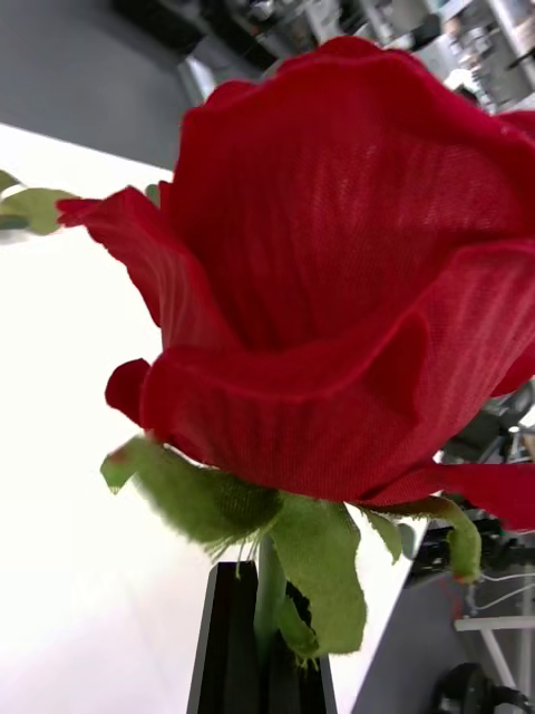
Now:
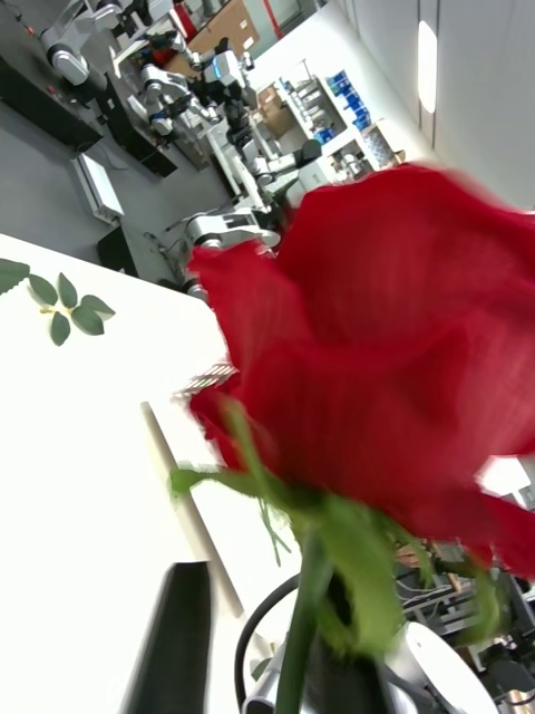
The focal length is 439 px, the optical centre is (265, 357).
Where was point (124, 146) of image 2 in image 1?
[223, 40]
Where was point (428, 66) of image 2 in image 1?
out of view
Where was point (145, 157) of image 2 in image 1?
[246, 51]
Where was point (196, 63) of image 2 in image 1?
out of view
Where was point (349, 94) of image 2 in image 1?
out of view
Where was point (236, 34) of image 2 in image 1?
out of view
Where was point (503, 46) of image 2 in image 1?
out of view
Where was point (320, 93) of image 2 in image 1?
out of view
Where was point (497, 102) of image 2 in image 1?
out of view
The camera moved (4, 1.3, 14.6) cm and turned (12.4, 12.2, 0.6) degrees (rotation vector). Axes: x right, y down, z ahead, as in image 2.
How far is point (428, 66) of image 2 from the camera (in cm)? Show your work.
In image 1: out of view, so can't triangulate
Depth ≈ 439.7 cm
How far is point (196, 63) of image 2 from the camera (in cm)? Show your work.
In image 1: out of view, so can't triangulate
Depth ≈ 350.0 cm
